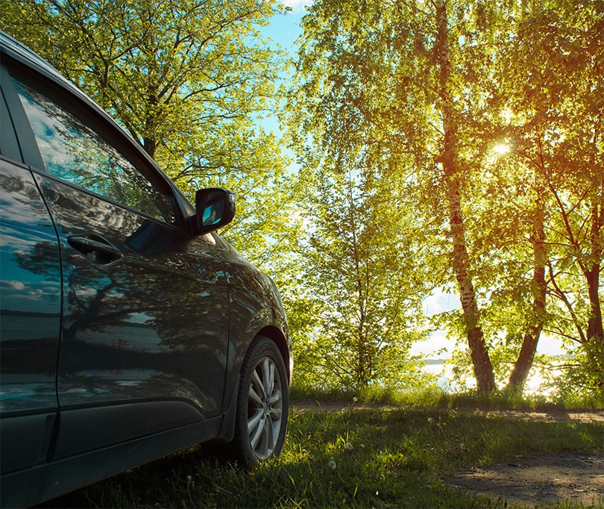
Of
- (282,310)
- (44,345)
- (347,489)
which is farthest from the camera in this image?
(282,310)

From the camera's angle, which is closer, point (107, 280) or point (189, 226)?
point (107, 280)

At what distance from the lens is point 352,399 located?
27.7 feet

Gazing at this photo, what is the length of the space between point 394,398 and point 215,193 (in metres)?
6.18

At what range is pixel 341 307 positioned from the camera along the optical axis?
47.1 ft

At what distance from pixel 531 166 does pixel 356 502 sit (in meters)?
9.01

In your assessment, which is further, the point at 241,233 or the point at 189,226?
the point at 241,233

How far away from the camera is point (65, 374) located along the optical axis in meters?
1.74

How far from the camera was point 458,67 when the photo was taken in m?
12.8

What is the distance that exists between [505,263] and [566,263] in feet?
5.82

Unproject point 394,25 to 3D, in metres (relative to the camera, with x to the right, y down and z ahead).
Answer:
(2.37, -5.84, 14.02)

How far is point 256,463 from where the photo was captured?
10.6ft

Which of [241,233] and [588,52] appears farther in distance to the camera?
[241,233]

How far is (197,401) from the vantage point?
2629mm

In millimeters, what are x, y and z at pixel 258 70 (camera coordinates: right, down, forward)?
(-1504, -6337, 18906)

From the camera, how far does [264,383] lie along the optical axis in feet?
11.5

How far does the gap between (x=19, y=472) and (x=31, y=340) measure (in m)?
0.38

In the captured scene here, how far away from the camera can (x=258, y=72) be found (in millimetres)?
18906

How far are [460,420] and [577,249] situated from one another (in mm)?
5666

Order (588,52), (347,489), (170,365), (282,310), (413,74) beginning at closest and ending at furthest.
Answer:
(170,365), (347,489), (282,310), (588,52), (413,74)

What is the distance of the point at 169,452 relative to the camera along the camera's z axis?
7.97ft

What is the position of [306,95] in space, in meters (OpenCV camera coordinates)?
(0.14, -4.72, 16.34)

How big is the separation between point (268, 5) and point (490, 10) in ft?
26.7
